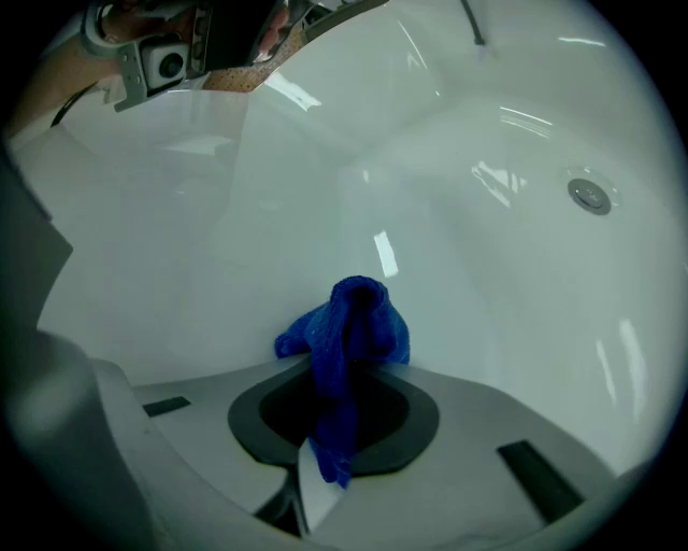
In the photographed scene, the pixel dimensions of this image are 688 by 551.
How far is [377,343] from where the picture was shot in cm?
9.8

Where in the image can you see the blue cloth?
[350, 323]

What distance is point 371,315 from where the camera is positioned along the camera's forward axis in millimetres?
98

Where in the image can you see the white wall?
(216, 249)

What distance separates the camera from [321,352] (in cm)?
8.7

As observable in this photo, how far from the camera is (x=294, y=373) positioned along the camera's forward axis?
75mm

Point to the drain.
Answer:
(588, 195)

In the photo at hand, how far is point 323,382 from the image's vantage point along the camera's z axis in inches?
3.35

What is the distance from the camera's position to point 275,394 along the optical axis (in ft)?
0.199

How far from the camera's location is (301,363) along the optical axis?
86mm

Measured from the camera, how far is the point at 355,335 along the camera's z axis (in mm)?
100
